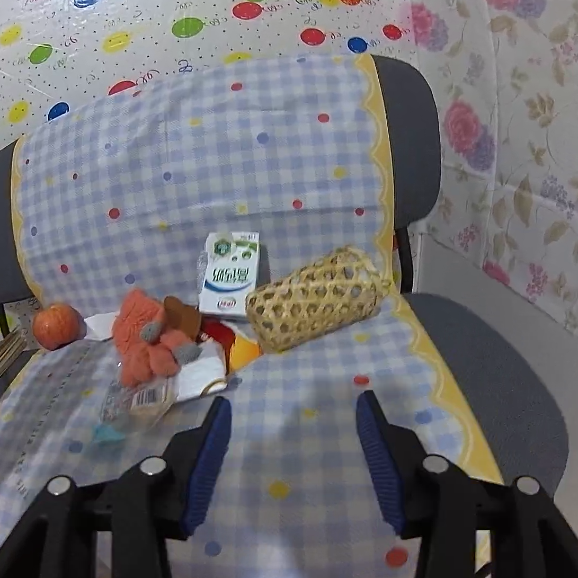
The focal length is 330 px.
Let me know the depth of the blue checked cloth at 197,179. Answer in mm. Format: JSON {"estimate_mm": 377}
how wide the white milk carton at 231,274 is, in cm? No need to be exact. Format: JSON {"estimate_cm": 7}
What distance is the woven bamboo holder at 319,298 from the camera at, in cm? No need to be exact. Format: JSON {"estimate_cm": 33}
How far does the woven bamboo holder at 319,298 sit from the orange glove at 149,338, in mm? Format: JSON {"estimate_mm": 180}
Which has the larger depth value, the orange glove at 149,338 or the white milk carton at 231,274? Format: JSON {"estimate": "white milk carton"}
